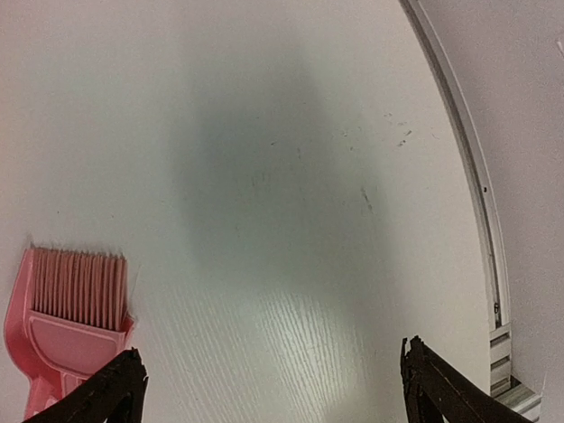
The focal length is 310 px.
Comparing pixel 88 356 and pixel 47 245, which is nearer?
pixel 88 356

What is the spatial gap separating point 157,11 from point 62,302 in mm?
292

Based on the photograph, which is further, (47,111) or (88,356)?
(47,111)

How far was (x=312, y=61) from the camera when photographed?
23.3cm

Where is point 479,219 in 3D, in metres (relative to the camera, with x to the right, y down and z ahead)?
(0.172, 0.006, 0.233)

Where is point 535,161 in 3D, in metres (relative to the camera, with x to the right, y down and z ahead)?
(0.190, -0.038, 0.177)

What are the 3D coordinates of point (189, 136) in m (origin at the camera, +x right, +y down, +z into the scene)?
(-0.074, -0.060, 0.237)

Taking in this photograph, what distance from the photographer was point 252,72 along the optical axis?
0.235m

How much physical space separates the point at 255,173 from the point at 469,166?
0.183 m

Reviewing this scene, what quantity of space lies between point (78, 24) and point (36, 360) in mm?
354

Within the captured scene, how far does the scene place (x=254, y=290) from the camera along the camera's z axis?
235 millimetres

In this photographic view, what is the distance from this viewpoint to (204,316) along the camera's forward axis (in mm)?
237

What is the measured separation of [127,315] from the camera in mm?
238

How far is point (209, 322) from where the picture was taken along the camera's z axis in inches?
9.32

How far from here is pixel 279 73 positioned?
234 millimetres

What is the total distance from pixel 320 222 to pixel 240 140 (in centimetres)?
8.8

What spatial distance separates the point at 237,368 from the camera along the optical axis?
9.30 inches

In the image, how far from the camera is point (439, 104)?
0.751 ft

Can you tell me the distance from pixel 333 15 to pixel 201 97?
13.5 centimetres

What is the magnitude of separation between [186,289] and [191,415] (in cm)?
12.7
